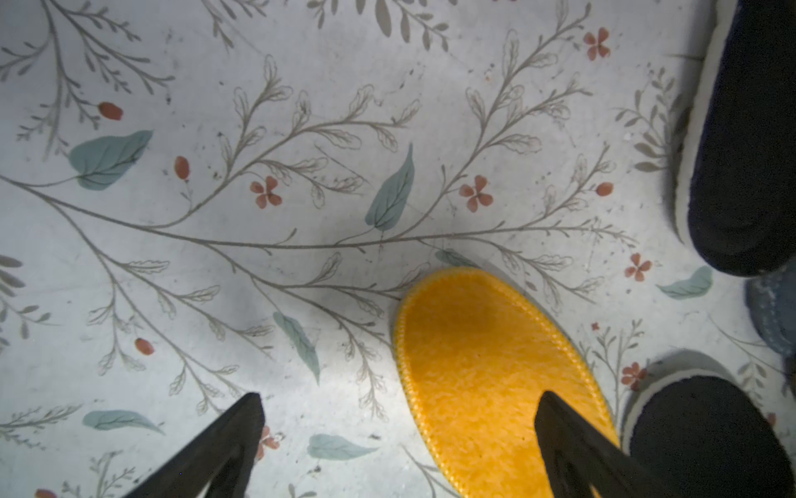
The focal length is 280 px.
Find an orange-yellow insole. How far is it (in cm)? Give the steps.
Pixel: (482, 351)
Endpoints: (419, 427), (568, 341)
Apparent size = √((568 - 419)² + (427 - 341)²) = 172 px
Physical size ≈ 7.6 cm
Distance = focal length · physical size / apparent size = 280 · 7.6 / 172 = 12.4 cm
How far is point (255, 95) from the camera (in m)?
0.109
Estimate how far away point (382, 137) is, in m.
0.115
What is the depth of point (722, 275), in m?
0.134
